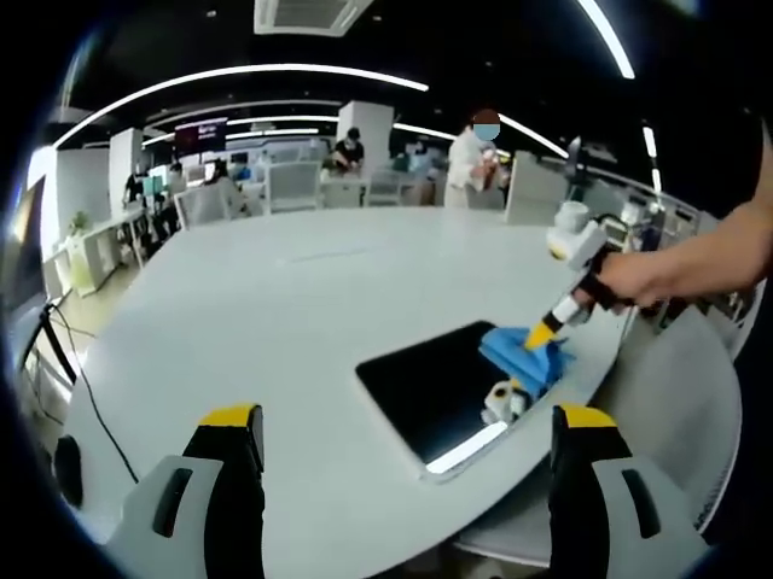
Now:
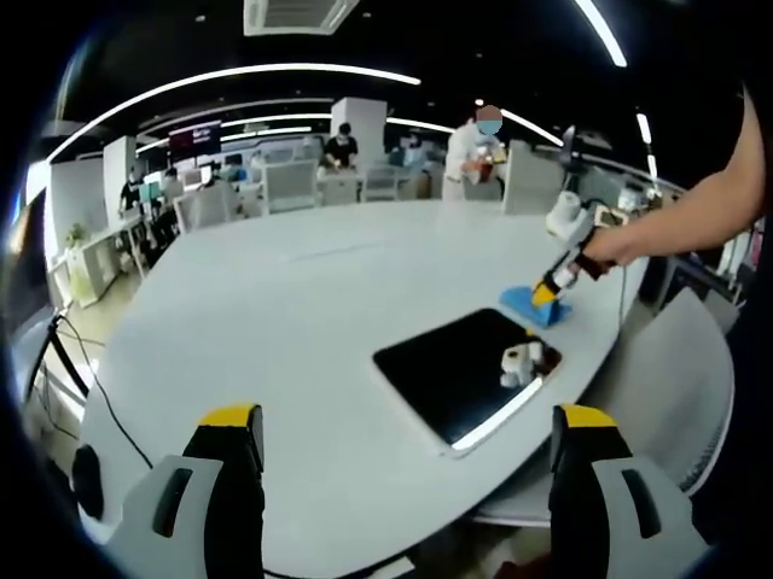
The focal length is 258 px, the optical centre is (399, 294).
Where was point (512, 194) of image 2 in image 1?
[515, 204]
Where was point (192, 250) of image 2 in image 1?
[190, 246]
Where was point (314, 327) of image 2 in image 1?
[300, 333]
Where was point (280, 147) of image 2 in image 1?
[286, 148]
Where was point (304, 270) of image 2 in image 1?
[297, 273]
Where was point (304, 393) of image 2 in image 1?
[283, 403]
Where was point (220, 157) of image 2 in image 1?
[226, 154]
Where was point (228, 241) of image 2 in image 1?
[225, 240]
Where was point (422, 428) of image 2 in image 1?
[403, 449]
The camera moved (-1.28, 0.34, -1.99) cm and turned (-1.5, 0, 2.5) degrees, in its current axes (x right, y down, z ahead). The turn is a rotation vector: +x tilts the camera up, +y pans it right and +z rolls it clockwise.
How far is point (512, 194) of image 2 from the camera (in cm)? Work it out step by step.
Match in image 1: (515, 204)
Lens distortion: too large to triangulate
Depth ≈ 119.6 cm
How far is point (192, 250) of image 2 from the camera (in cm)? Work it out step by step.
Match in image 1: (190, 246)
Lens distortion: too large to triangulate
Depth ≈ 65.1 cm
